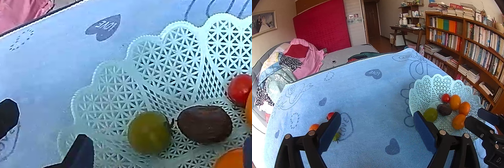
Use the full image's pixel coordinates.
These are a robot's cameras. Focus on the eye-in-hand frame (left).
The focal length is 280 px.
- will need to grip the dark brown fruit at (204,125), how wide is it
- Something like 4.2 cm.
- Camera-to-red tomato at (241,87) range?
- The depth is 23.1 cm.
